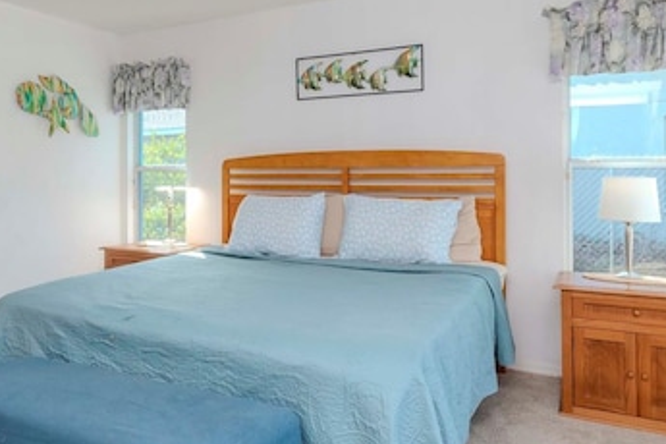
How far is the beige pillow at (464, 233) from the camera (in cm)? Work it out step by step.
Endpoints: (466, 196), (466, 263)
Real size ≈ 39.0 cm
Apparent size = 263 − 196 = 67 px
Focal length ≈ 580 px
Distance = focal length × real size ÷ apparent size = 580 × 39.0 ÷ 67 = 337.6 cm
